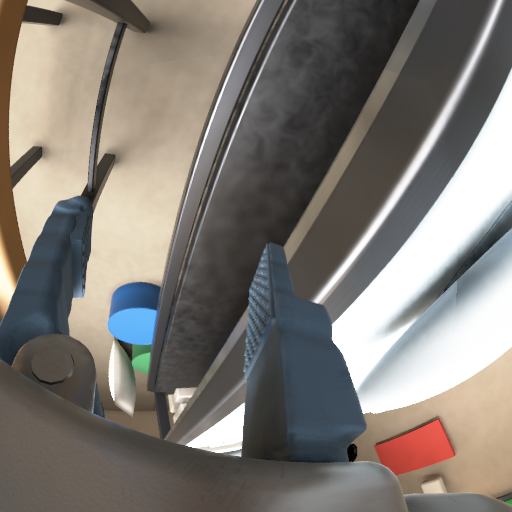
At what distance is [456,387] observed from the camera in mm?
1935

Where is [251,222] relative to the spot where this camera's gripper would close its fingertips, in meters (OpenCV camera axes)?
(-0.015, -0.115, 0.691)

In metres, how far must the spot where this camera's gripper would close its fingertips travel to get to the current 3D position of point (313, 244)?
0.051

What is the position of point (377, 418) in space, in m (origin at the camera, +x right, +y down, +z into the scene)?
(1.670, 2.234, 2.765)

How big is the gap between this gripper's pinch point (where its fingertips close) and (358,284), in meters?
0.074

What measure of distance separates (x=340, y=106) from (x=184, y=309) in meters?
0.966

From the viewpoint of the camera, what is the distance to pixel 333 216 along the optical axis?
15.8cm

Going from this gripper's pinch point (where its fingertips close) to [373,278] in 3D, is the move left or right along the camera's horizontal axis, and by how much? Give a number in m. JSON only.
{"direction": "right", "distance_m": 0.082}

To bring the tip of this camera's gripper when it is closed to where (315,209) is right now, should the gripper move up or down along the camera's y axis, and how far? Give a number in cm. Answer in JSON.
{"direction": "up", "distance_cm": 5.2}

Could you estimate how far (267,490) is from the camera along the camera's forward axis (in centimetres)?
2.4

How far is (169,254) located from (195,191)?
0.920 ft

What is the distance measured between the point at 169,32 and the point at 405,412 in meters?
3.936

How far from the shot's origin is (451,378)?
167 millimetres

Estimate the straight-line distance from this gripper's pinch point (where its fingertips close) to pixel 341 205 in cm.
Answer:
6.5

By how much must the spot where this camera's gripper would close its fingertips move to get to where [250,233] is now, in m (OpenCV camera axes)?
(-0.019, -0.082, 0.724)

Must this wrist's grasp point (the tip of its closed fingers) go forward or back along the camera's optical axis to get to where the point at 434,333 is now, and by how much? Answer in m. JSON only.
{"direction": "forward", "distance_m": 0.045}

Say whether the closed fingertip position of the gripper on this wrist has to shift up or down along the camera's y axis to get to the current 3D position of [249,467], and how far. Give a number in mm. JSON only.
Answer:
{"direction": "down", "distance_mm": 24}

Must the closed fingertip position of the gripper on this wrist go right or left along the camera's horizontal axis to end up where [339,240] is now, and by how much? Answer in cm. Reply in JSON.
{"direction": "right", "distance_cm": 5.1}

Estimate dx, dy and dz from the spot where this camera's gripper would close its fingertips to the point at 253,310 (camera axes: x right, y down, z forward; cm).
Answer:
(-0.2, 1.8, -3.4)

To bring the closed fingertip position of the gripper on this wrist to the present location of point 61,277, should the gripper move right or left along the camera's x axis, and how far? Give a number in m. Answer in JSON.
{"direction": "left", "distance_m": 0.059}
